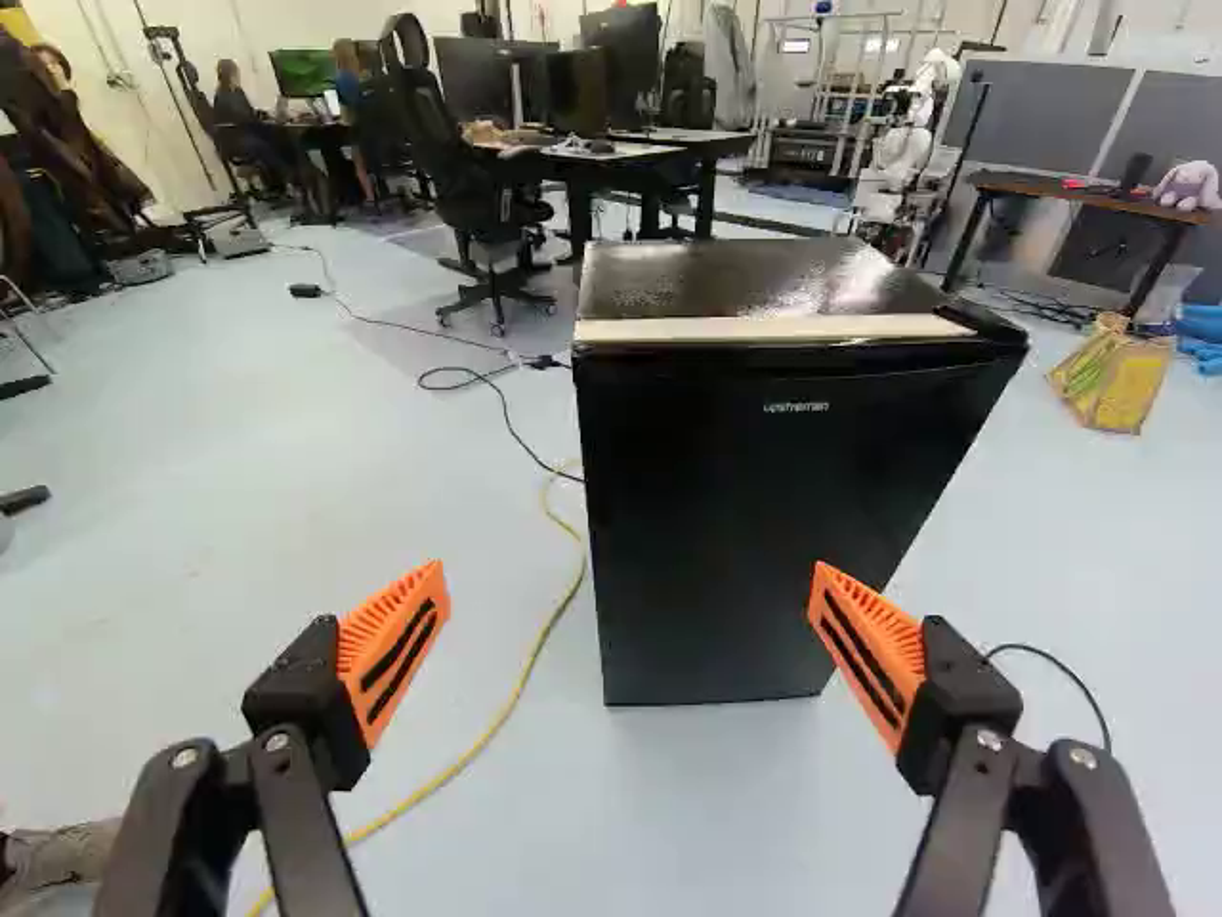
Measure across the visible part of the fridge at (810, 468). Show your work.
Real size ≈ 44.3 cm
Edges: (586, 476), (958, 464)
Size in pixels = √((958 − 586)² + (476 − 464)²) = 372 px
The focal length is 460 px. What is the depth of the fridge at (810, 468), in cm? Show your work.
Distance from the camera = focal length × real size / size in pixels = 460 × 44.3 / 372 = 54.8 cm
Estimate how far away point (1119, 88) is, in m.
2.118
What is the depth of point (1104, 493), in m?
1.447
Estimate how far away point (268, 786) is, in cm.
9.4
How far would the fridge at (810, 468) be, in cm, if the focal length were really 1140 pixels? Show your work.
Distance from the camera = focal length × real size / size in pixels = 1140 × 44.3 / 372 = 135.8 cm
